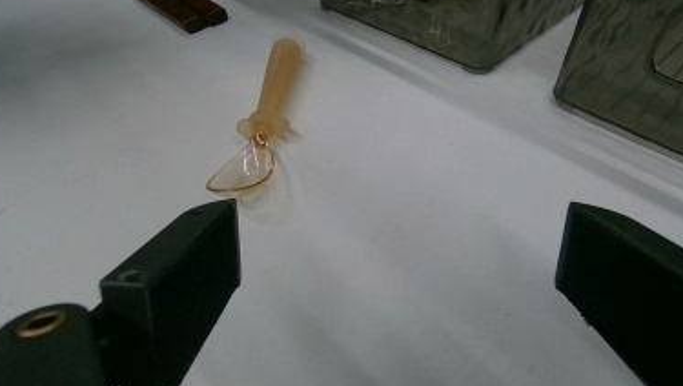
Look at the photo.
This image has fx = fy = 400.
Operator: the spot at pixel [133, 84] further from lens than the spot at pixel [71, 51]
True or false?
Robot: false
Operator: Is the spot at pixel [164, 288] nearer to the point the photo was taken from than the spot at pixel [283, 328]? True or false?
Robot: true
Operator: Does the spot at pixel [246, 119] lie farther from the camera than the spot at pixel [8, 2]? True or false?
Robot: false
